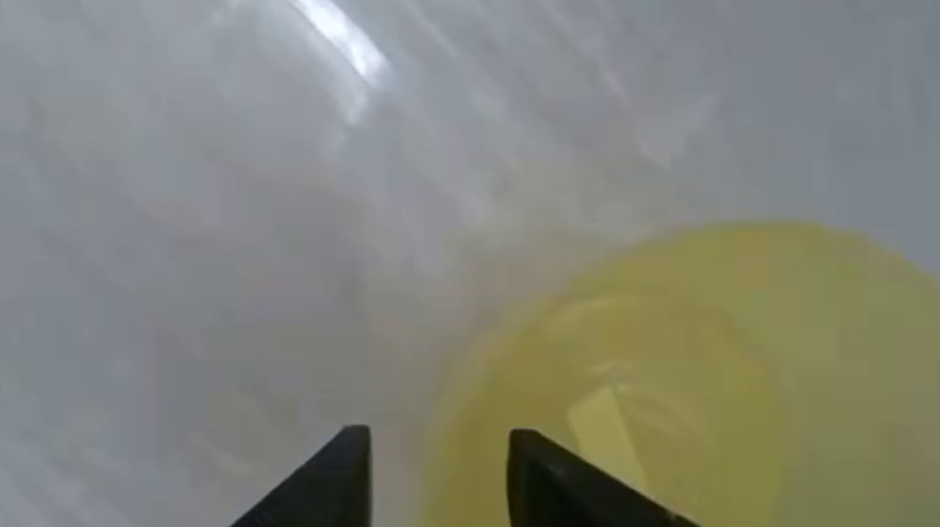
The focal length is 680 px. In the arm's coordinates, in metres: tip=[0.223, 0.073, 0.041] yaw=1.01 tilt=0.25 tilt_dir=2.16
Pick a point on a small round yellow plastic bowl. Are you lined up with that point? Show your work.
Small round yellow plastic bowl: pixel (703, 440)
Spot straight below the gripper: (398, 395)
Gap right in the image ≈ 0.073 m
Gap up in the image ≈ -0.012 m
Image right, in the arm's axes = (cos(yaw), sin(yaw)) = (cos(1.01), sin(1.01)) = (0.532, 0.847)
Image up, in the arm's axes = (-sin(yaw), cos(yaw)) = (-0.847, 0.532)
Move = gap right × image right + gap up × image up = 0.073 × (0.532, 0.847) + (-0.012) × (-0.847, 0.532) = (0.049, 0.055) m
Target = tip + move = (0.223, 0.073) + (0.049, 0.055) = (0.272, 0.128) m
Distance to move = √(0.049² + 0.055²) = 0.074 m
Lined up (within 0.02 m)? 0.074 ≥ 0.02, so no
